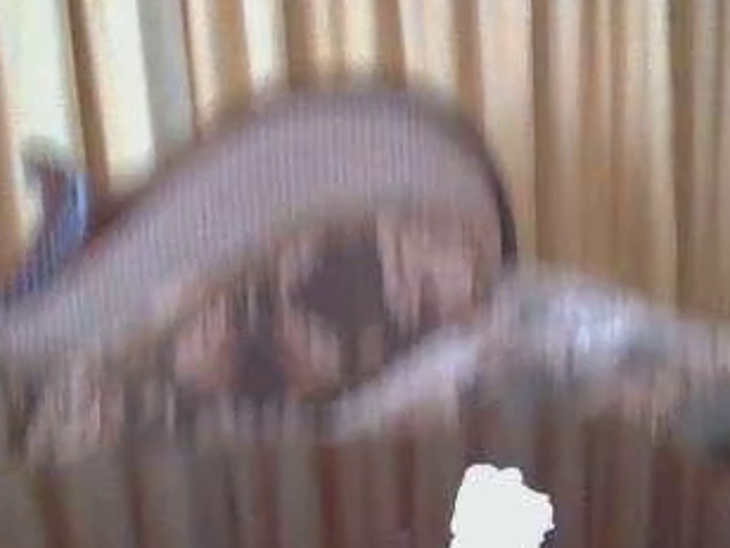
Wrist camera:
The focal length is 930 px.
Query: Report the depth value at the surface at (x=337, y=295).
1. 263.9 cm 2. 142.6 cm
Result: 2
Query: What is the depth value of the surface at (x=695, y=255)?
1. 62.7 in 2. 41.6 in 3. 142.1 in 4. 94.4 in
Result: 4
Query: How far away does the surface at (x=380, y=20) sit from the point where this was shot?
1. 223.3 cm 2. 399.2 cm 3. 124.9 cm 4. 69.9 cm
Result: 1
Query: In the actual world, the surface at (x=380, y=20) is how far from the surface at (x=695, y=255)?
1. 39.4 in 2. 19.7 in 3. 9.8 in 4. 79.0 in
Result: 1
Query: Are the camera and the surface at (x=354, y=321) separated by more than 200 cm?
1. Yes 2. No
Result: 2
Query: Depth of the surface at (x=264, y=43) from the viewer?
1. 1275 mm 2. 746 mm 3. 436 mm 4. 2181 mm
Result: 4
